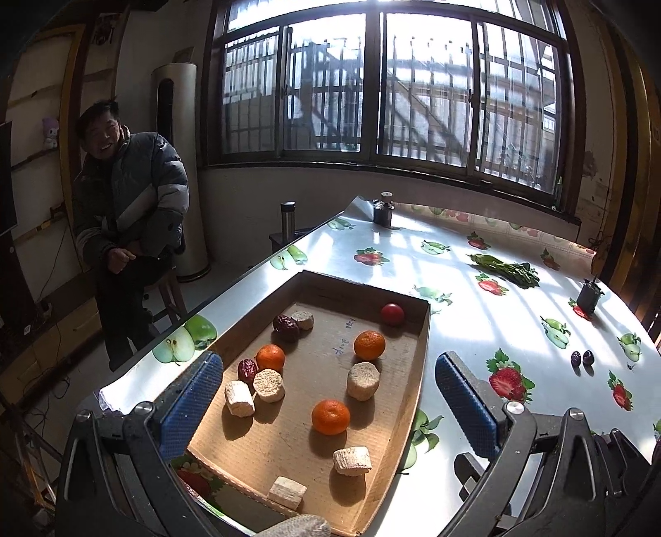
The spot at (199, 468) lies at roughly 15.0 centimeters from the camera.
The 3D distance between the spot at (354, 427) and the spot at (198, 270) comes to 197.7 centimeters.
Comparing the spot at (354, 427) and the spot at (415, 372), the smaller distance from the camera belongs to the spot at (354, 427).
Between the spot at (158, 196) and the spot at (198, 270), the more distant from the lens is the spot at (198, 270).
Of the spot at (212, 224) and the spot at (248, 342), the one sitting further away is the spot at (212, 224).
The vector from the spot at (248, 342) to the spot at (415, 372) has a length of 20.0 centimeters.
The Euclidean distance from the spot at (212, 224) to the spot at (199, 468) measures 206.9 centimeters.
